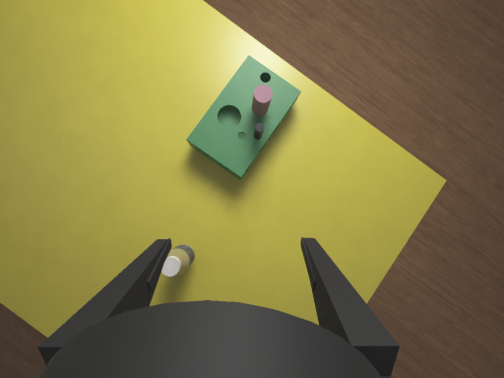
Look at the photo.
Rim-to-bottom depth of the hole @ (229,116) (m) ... 0.02m
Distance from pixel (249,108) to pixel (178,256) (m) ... 0.30m
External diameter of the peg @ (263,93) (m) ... 0.03m
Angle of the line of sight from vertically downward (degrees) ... 6 degrees
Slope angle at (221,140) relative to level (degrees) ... 0 degrees
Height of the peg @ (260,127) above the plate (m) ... 0.05m
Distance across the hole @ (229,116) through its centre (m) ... 0.05m
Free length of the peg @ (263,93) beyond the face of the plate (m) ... 0.06m
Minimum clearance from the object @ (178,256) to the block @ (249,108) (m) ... 0.17m
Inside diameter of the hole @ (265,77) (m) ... 0.02m
